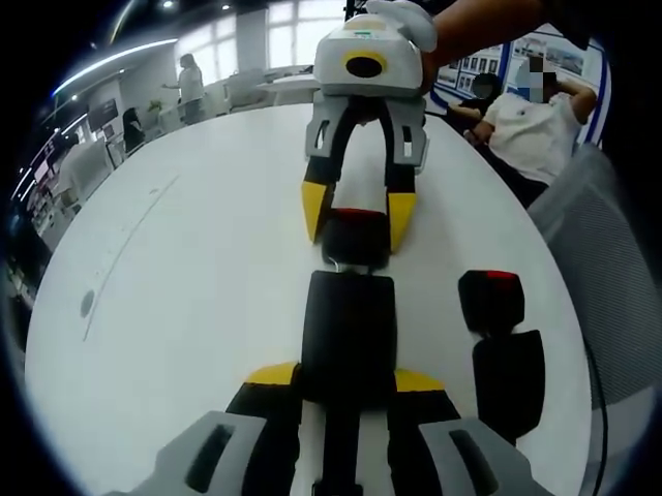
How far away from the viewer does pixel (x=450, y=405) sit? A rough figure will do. 7 centimetres
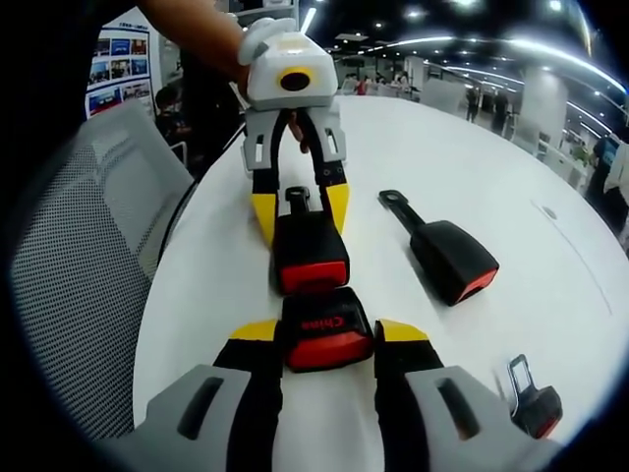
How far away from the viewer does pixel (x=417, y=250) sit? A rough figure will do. 17 centimetres
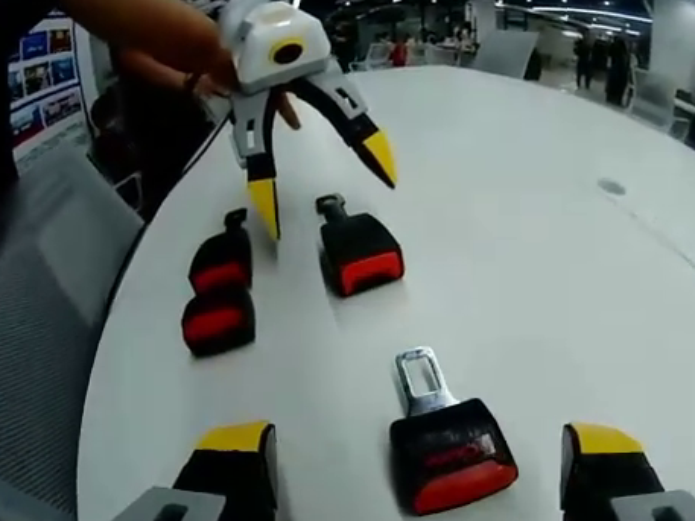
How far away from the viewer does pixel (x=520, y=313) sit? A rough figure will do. 19 centimetres
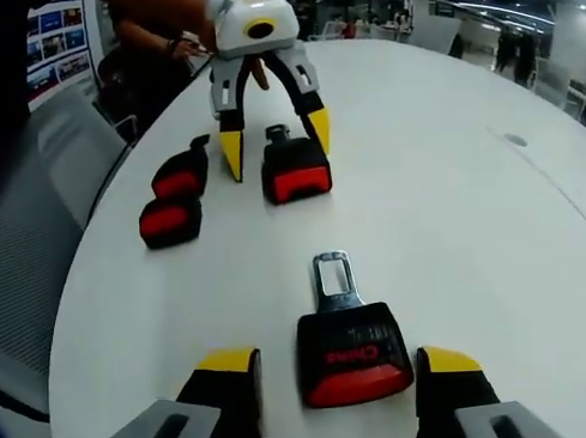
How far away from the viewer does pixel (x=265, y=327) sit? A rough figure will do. 14 centimetres
